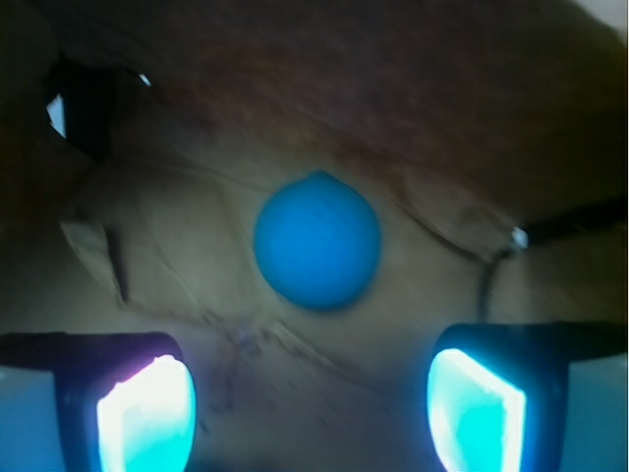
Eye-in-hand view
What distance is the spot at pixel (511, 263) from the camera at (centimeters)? 11 centimeters.
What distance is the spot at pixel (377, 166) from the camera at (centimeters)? 12 centimeters.
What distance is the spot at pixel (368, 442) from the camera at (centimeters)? 10 centimeters.
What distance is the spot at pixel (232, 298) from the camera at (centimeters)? 11 centimeters.
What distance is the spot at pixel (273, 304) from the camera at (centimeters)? 11 centimeters.
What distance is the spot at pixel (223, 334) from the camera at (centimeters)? 11 centimeters.
